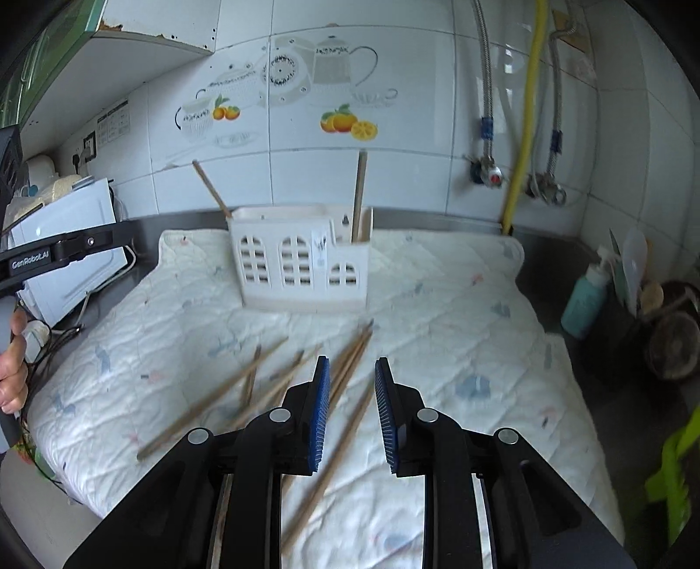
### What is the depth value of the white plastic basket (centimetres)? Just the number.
34.3

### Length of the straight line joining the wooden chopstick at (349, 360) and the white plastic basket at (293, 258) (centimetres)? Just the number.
14.7

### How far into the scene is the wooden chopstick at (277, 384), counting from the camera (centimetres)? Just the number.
27.7

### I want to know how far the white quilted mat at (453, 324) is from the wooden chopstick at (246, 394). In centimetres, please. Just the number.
28.9

